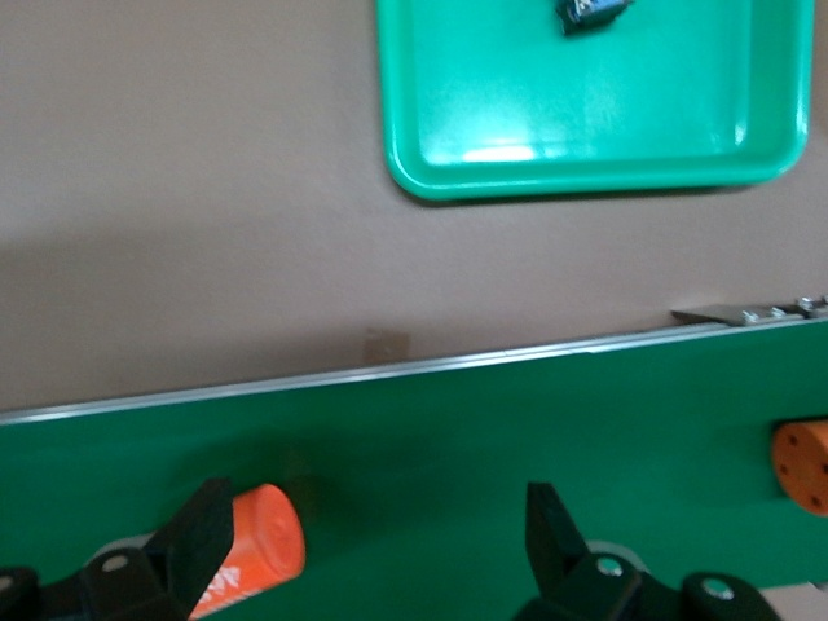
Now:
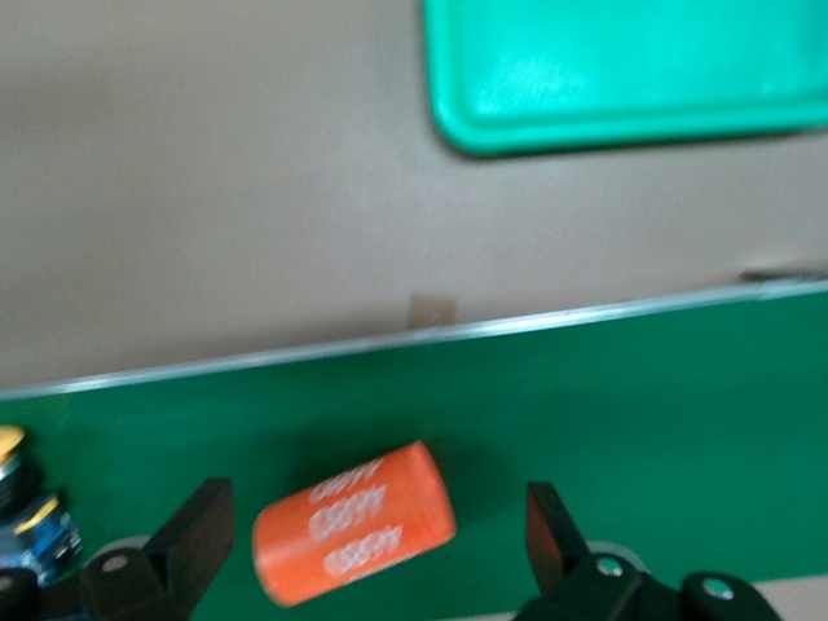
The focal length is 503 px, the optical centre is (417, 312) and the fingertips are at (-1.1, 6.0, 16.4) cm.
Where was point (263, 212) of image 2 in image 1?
[227, 248]
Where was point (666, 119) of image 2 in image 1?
[600, 175]
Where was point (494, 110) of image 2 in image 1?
[447, 161]
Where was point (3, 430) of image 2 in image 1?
out of view
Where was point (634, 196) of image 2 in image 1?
[574, 241]
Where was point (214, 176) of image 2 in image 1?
[181, 214]
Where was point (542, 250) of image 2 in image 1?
[490, 289]
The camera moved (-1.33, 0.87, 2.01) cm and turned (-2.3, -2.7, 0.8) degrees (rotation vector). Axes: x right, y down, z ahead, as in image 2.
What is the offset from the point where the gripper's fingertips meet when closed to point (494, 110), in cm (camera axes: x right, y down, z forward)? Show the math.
In image 1: (447, 161)
Lens distortion: small
Corrected for the turn = (447, 161) rotated by (2.3, 2.7, -0.8) degrees = (469, 137)
Shift in y = 137 - 110 = 27 px
Pixels from centre = 137 - 312 = -175 px
Depth = (focal length * move down - pixels from centre * move ahead) / shift = (503 * 0.87 - (-175) * 2.01) / 27 = (437.61 - (-351.75)) / 27 = 789.36 / 27 = 29.2 cm
Right of the camera ≈ 4.6 cm
Down from the camera ≈ -11.9 cm
From the fingertips = (right, down, depth) - fingertips = (4.6, -11.9, 29.2) - (-1.1, 6.0, 16.4) = (5.7, -17.9, 12.8) cm
Between the fingers? no
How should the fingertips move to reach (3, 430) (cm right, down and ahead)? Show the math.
In image 1: out of view, so can't triangulate
Depth by eye ≈ 24.4 cm
Right of the camera ≈ -20.4 cm
Down from the camera ≈ 5.8 cm
From the fingertips = (right, down, depth) - fingertips = (-20.4, 5.8, 24.4) - (-1.1, 6.0, 16.4) = (-19.3, -0.2, 8.0) cm
Between the fingers? no
